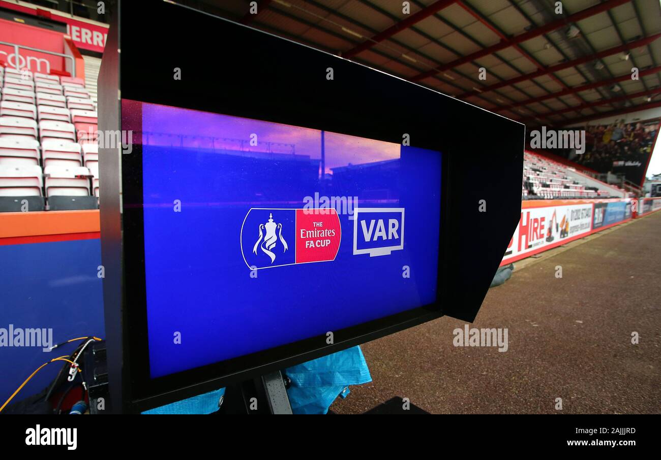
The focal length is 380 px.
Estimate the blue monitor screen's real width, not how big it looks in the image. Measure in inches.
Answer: roughly 18.3 inches
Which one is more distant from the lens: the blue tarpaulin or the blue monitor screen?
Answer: The blue tarpaulin.
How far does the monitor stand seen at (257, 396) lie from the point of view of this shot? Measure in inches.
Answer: The depth is 25.0 inches.
